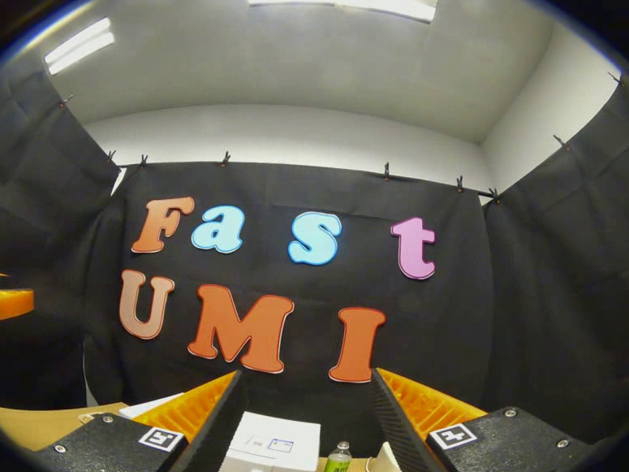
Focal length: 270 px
which is nearer, the spot at pixel (x=389, y=245) or the spot at pixel (x=468, y=131)

The spot at pixel (x=389, y=245).

Depth to the spot at pixel (x=389, y=217), please.

Approximately 94.9 cm.

Measure the straight-line distance from the spot at pixel (x=144, y=248) to the spot at pixel (x=424, y=270).

Approximately 106.9 cm.

Q: distance between the spot at pixel (x=394, y=106) and the spot at pixel (x=389, y=245)?

Approximately 162.7 cm.

Which is further off, the spot at pixel (x=382, y=175) or the spot at pixel (x=394, y=106)?

The spot at pixel (x=394, y=106).

How far would I have to move to get from the spot at pixel (x=382, y=175) to the spot at pixel (x=389, y=217) in a straight line?

Approximately 25.2 cm.

how far away is the spot at pixel (x=144, y=248) from the camera in this shot

Approximately 86.3 cm.

